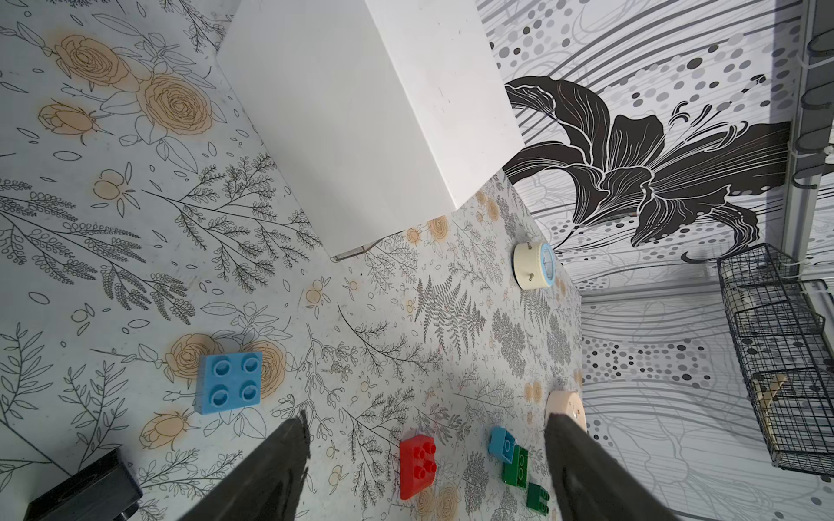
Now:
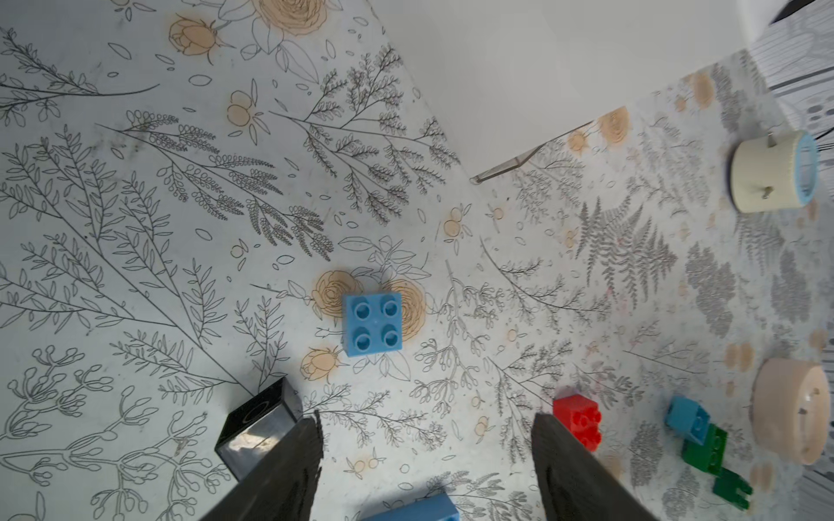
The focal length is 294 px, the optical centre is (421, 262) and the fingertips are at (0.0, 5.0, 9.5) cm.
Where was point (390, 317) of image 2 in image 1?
[250, 373]
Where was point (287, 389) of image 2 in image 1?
[120, 461]
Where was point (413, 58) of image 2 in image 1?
[285, 167]
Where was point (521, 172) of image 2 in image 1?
[371, 255]
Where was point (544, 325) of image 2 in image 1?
[391, 376]
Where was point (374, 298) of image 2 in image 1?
[235, 356]
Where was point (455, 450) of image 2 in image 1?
[308, 504]
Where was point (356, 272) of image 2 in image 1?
[217, 334]
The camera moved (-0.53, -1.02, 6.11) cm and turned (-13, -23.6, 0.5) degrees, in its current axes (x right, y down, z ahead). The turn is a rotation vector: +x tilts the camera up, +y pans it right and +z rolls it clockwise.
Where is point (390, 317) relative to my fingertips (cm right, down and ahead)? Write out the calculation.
Match in image 1: (250, 373)
Lens distortion: small, but non-square pixels can throw off triangulation
Depth: about 16.8 cm
Right of the camera = (x - centre x) * depth / focal length = (390 - 421) * 16.8 / 294 = -1.8 cm
Down from the camera = (y - centre y) * depth / focal length = (317 - 262) * 16.8 / 294 = 3.1 cm
From the fingertips = (right, down, depth) - fingertips = (-1.8, 3.1, 16.8) - (0.0, 5.0, 9.5) = (-1.8, -1.9, 7.3) cm
Would closing now pinch that exact spot? no
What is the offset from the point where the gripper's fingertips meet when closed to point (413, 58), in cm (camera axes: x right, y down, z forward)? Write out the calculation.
Match in image 1: (285, 167)
Lens distortion: small, but non-square pixels can throw off triangulation
Depth: about 18.3 cm
Right of the camera: about -0.5 cm
Down from the camera: about -11.9 cm
From the fingertips = (right, down, depth) - fingertips = (-0.5, -11.9, 18.3) - (0.0, 5.0, 9.5) = (-0.5, -16.9, 8.8) cm
Would closing now pinch that exact spot? no
